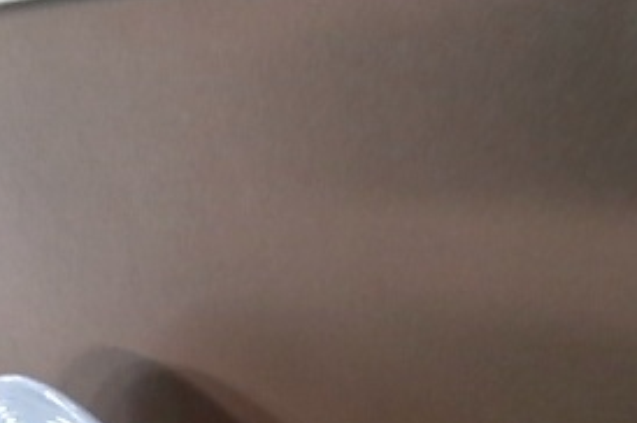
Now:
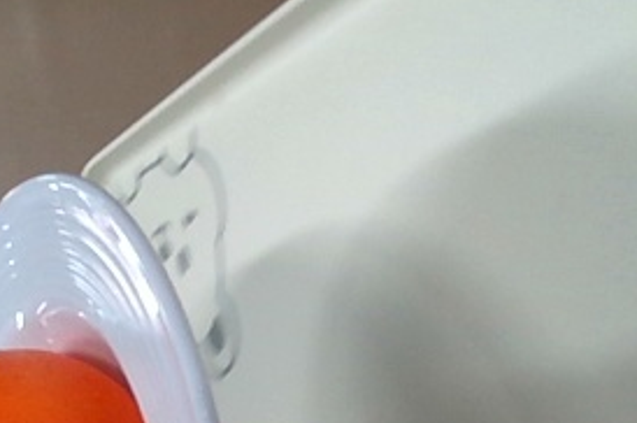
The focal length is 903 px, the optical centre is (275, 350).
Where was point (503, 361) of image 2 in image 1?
out of view
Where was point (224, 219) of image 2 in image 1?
out of view
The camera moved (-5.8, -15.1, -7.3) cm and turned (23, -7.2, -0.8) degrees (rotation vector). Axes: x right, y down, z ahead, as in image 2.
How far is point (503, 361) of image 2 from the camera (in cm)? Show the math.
In image 1: out of view, so can't triangulate
Depth ≈ 23.6 cm
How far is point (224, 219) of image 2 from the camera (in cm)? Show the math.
In image 1: out of view, so can't triangulate
Depth ≈ 34.6 cm
